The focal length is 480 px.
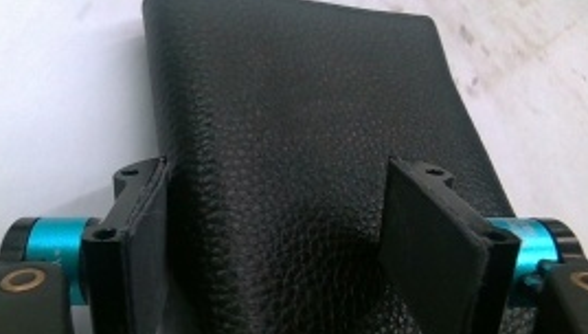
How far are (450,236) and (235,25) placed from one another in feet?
0.274

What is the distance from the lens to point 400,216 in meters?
0.095

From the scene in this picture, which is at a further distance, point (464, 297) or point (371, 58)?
point (371, 58)

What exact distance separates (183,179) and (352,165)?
4.3 centimetres

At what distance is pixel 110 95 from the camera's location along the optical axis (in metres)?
0.119

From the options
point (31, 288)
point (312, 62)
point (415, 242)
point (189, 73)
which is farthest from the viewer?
point (312, 62)

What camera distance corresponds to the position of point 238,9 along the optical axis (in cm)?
13.6

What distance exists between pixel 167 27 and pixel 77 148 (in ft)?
0.122

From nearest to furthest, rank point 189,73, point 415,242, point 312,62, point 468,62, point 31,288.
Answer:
1. point 31,288
2. point 415,242
3. point 189,73
4. point 312,62
5. point 468,62

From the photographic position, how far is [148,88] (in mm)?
115

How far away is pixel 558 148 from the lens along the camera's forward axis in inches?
7.48

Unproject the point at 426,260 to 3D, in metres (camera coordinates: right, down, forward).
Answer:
(0.023, 0.016, 0.085)

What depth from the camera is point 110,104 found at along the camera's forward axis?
118 millimetres

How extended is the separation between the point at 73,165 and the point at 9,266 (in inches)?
1.72

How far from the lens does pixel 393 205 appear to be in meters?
0.098

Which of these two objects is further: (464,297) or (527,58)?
(527,58)

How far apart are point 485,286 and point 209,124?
0.207 feet

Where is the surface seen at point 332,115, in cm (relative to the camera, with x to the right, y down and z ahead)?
(1.0, -1.4, 13.0)

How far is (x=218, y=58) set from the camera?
120 mm

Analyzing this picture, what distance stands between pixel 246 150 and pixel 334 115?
33 mm

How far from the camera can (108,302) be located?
6.6cm

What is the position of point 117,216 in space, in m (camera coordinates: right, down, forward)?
(-0.028, 0.008, 0.072)

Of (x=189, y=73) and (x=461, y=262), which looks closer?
(x=461, y=262)
